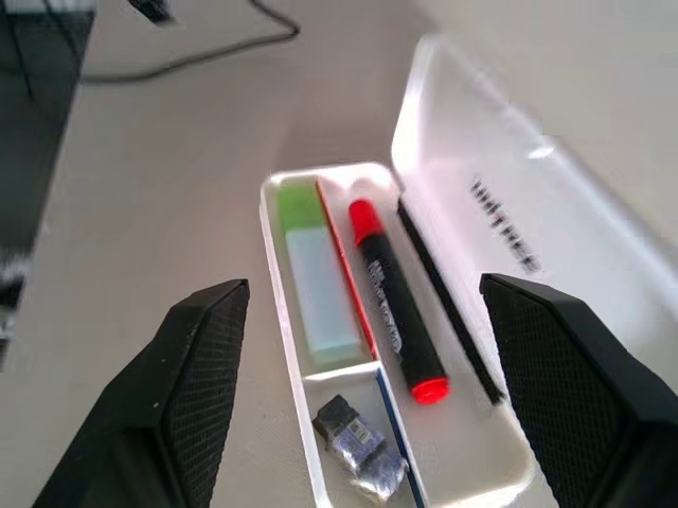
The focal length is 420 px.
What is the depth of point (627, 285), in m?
0.125
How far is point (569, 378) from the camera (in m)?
0.068
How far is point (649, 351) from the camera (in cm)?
12.0
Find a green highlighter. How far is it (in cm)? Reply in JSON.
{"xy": [333, 339], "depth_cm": 20.8}
